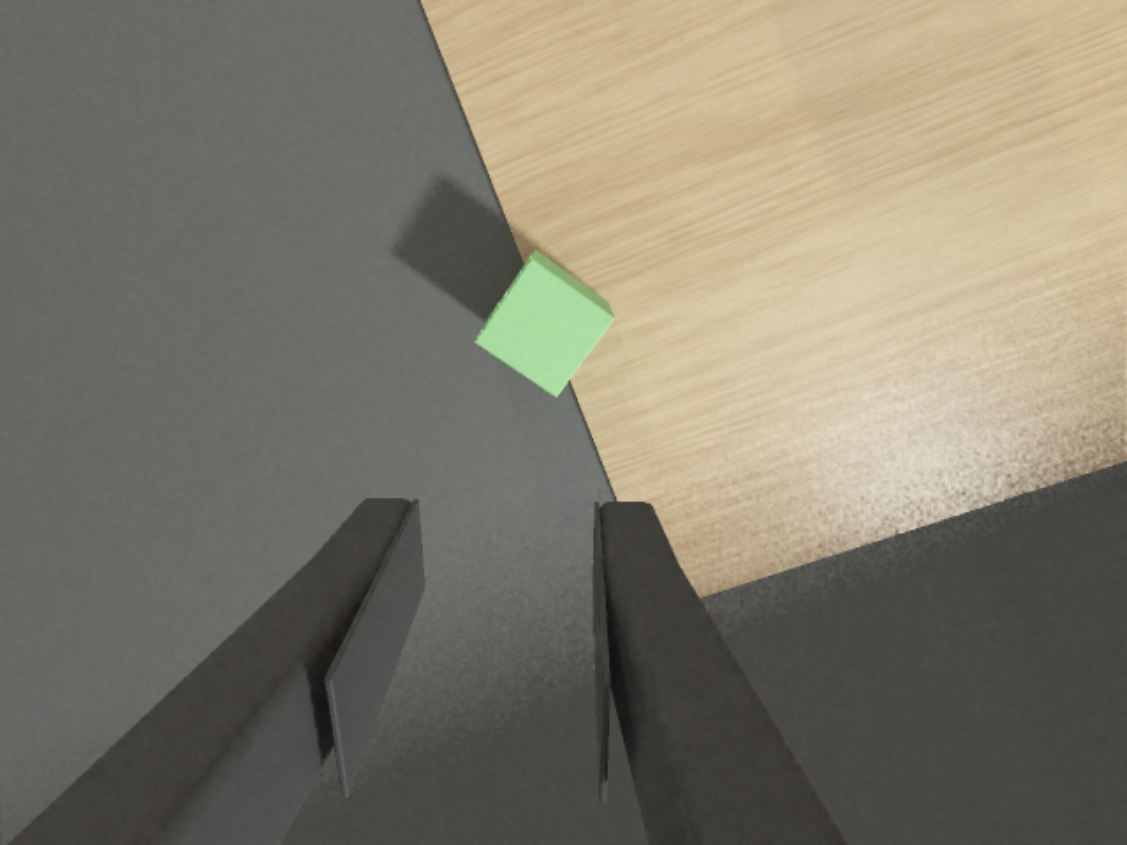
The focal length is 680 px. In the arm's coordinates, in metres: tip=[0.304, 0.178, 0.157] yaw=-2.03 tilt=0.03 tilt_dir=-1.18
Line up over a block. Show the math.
Block: at (546, 324)
Going straight down, the gripper lands at: (539, 339)
Offset right in the image ≈ 0.004 m
Offset up in the image ≈ 0.006 m
Image right, in the arm's axes = (cos(yaw), sin(yaw)) = (cos(-2.03), sin(-2.03)) = (-0.443, -0.896)
Image up, in the arm's axes = (-sin(yaw), cos(yaw)) = (0.896, -0.443)
Move = offset right · image right + offset up · image up = 0.004 · (-0.443, -0.896) + 0.006 · (0.896, -0.443) = (0.004, -0.006) m
Target = tip + move = (0.304, 0.178) + (0.004, -0.006) = (0.308, 0.172) m
Distance to move = √(0.004² + (-0.006)²) = 0.007 m
Lined up to begin with (within 0.02 m)? 0.007 < 0.02, so yes
